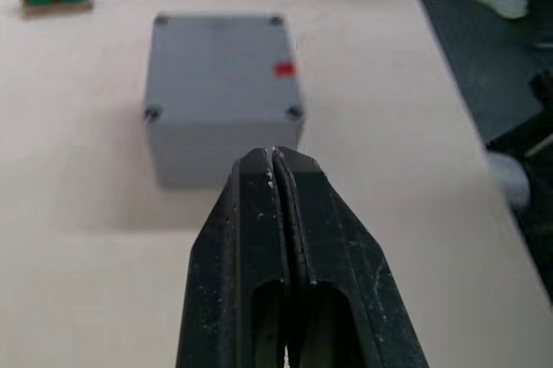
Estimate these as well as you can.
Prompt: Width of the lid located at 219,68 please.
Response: Around 7.0 centimeters

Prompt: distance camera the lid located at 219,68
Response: Around 19.0 centimeters

